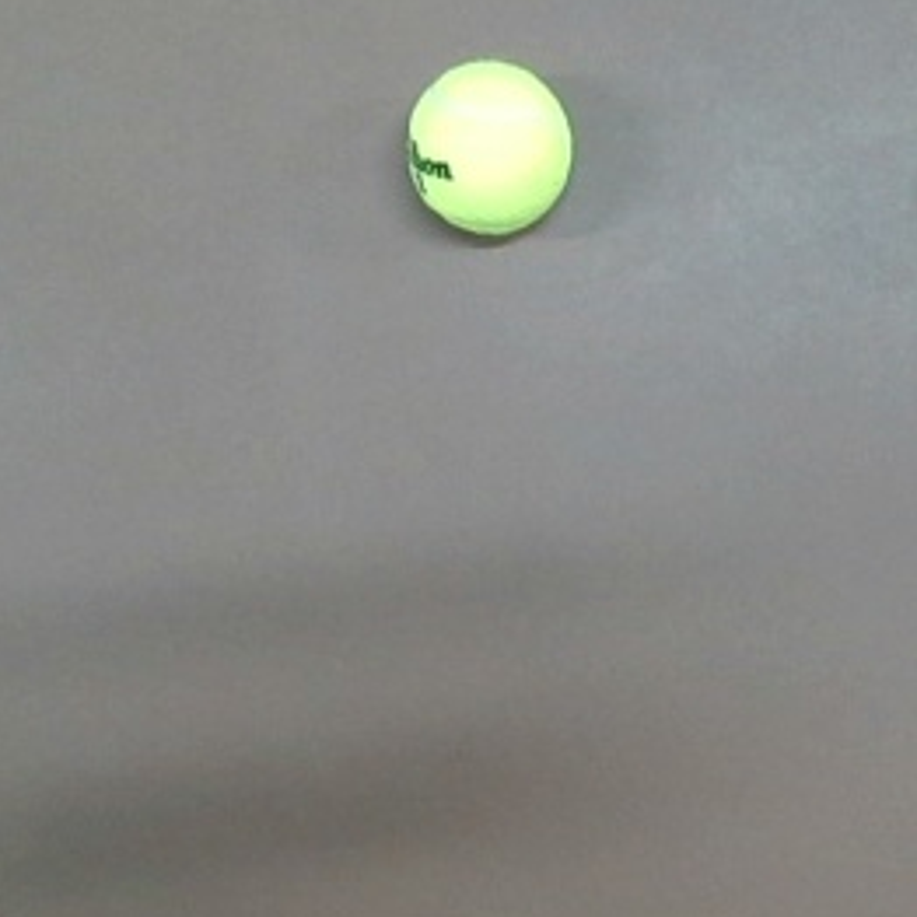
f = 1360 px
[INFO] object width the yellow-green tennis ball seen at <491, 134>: 65 mm
